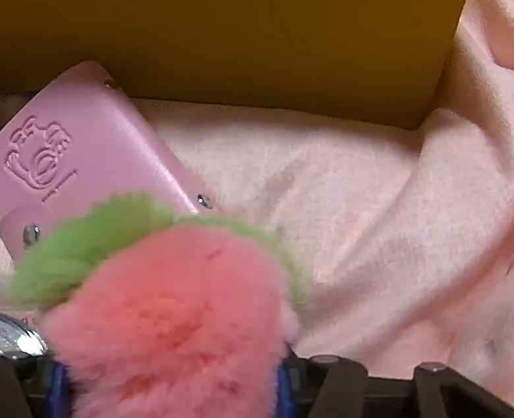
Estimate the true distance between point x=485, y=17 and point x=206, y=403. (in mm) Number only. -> 191
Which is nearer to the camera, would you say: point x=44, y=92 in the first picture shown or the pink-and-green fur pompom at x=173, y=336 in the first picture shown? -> pink-and-green fur pompom at x=173, y=336 in the first picture shown
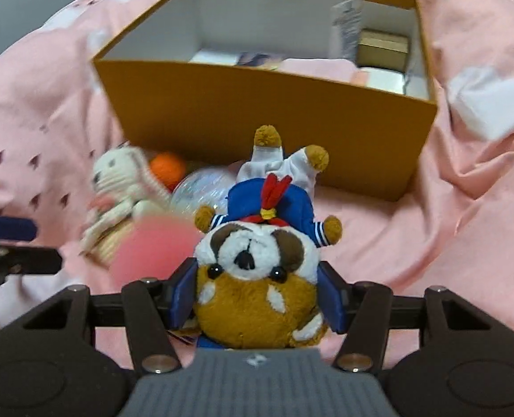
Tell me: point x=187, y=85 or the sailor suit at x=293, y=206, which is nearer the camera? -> sailor suit at x=293, y=206
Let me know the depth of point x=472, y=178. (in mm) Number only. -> 230
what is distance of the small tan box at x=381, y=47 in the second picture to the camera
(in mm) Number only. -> 332
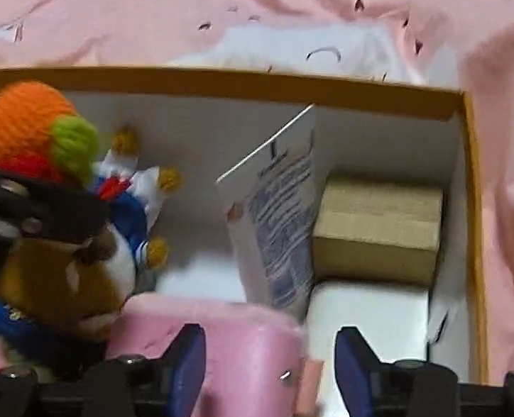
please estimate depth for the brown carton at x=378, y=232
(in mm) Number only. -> 240
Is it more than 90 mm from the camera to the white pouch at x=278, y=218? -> Yes.
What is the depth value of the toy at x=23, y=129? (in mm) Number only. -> 162
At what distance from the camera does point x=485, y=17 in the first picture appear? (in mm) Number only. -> 190
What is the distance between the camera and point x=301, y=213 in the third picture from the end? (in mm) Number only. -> 173
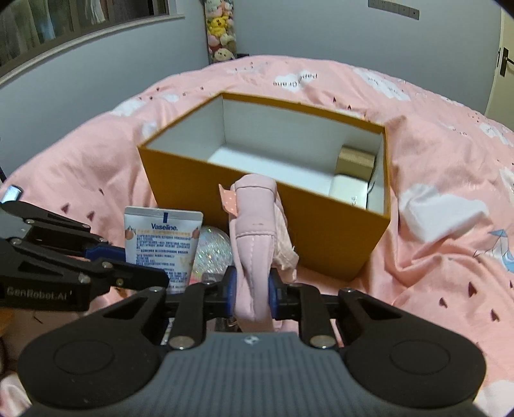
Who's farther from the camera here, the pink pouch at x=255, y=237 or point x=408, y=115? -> point x=408, y=115
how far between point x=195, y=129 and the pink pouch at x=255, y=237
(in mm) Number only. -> 297
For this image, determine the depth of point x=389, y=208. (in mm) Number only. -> 200
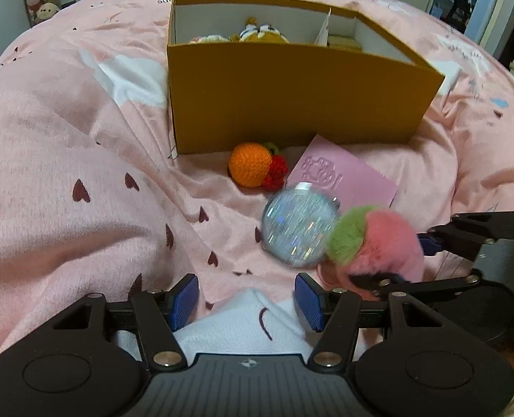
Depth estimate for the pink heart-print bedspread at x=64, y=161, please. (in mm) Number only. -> 124
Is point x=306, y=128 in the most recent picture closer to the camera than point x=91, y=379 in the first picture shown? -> No.
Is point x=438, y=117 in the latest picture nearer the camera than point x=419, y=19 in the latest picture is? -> Yes.
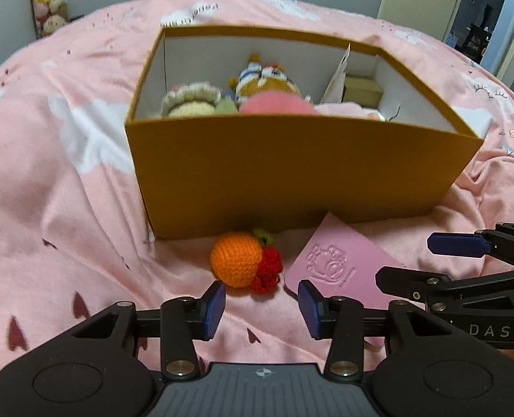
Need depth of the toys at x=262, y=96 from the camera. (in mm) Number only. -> 195
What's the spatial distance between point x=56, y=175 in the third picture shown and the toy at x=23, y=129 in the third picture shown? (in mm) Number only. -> 19
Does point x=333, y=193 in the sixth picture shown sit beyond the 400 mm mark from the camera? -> No.
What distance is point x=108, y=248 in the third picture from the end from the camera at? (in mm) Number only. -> 156
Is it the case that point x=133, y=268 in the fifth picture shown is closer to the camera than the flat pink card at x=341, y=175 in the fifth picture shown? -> Yes.
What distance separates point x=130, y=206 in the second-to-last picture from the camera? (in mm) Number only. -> 141
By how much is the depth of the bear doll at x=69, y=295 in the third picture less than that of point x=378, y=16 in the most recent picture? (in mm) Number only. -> 1449
